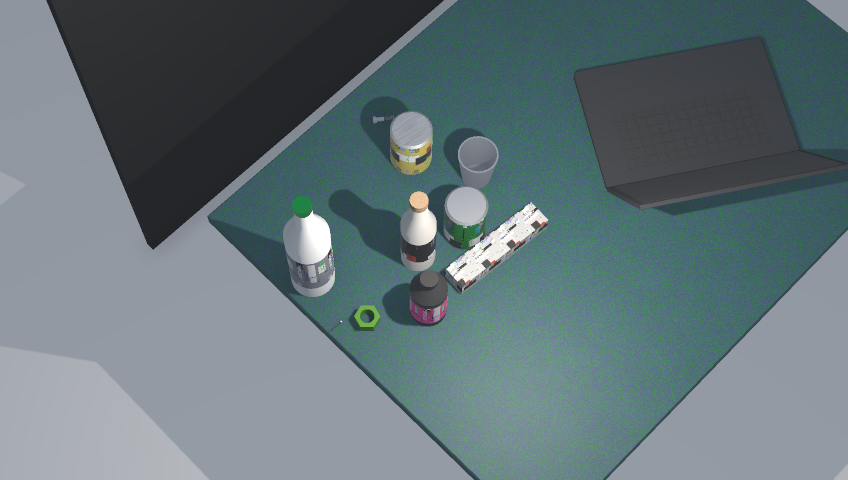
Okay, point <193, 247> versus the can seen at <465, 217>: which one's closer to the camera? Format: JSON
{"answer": "can seen at <465, 217>"}
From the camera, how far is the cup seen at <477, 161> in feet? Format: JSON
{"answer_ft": 8.6}
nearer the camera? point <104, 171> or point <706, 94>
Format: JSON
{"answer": "point <706, 94>"}
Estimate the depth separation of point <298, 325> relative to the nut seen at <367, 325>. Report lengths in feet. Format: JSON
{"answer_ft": 2.2}
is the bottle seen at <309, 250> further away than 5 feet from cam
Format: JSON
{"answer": true}
